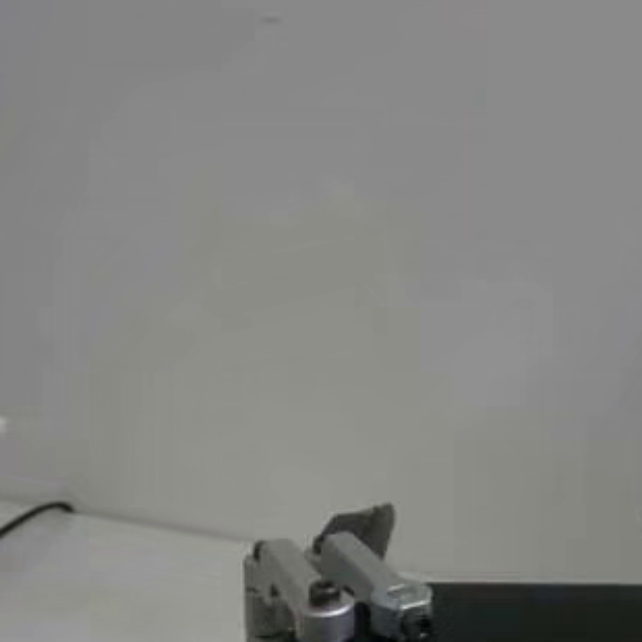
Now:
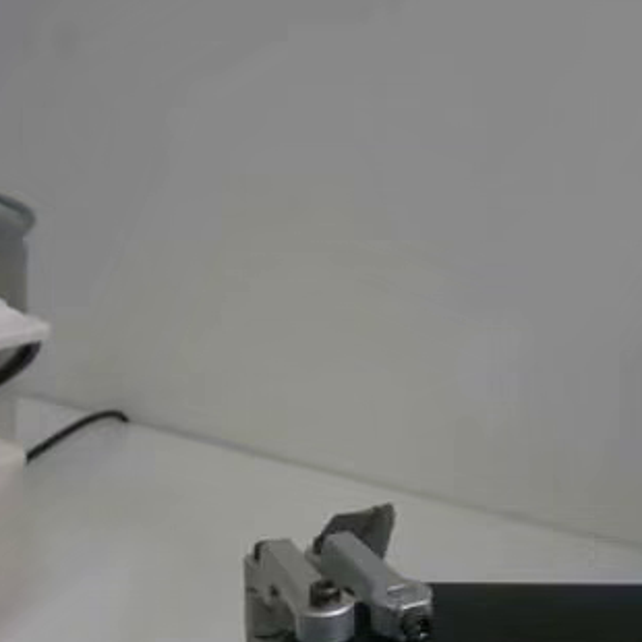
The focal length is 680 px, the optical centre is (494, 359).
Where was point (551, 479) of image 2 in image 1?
[490, 536]
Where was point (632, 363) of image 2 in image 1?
[555, 421]
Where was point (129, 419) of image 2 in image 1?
[74, 509]
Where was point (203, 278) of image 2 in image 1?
[148, 367]
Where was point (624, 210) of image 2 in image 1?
[536, 283]
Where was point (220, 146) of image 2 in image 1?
[162, 244]
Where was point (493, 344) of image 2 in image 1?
[427, 413]
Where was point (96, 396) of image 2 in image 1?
[40, 489]
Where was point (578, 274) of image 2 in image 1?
[499, 343]
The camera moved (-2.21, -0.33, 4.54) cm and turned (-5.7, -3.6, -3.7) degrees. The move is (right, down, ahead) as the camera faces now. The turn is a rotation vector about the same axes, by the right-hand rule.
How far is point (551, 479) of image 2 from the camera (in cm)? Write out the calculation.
In image 1: (490, 536)
Lens distortion: small
Without the rotation = (490, 536) rotated by (5.7, 3.6, 3.7) degrees = (523, 466)
Shift in x = 523 − 551 = -28 px
Pixels from centre = 523 − 494 = 29 px
Depth = (focal length × move right − pixels from centre × move ahead) ÷ shift = (680 × (-2.21) − 29 × 4.54) ÷ (-28) = (-1502.8 − 131.66) ÷ (-28) = -1634.46 ÷ (-28) = 58.4 cm
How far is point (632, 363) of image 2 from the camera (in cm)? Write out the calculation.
In image 1: (555, 421)
Lens distortion: small
Without the rotation = (555, 421) rotated by (5.7, 3.6, 3.7) degrees = (596, 359)
Shift in x = 596 − 632 = -36 px
Pixels from centre = 596 − 494 = 102 px
Depth = (focal length × move right − pixels from centre × move ahead) ÷ shift = (680 × (-2.21) − 102 × 4.54) ÷ (-36) = (-1502.8 − 463.08) ÷ (-36) = -1965.88 ÷ (-36) = 54.6 cm
